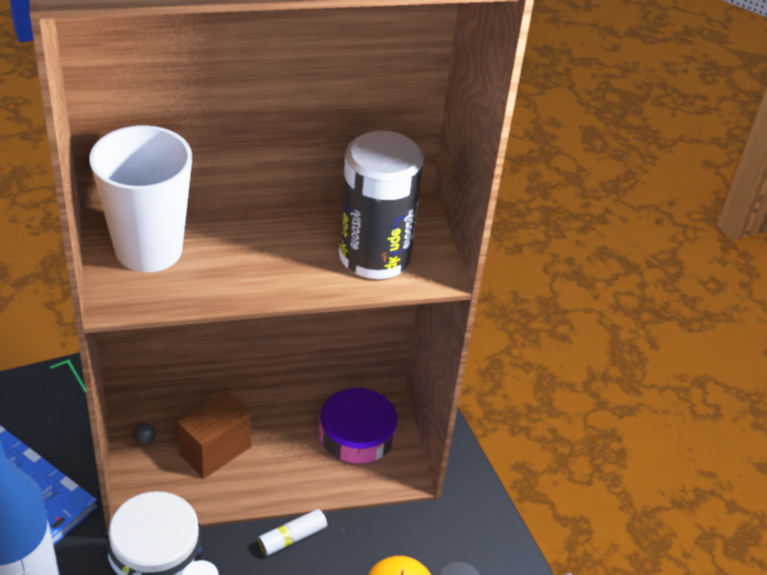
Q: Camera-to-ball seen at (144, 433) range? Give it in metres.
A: 1.3 metres
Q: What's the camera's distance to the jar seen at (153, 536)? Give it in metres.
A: 1.1 metres
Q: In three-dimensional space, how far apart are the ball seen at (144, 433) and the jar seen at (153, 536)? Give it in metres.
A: 0.2 metres
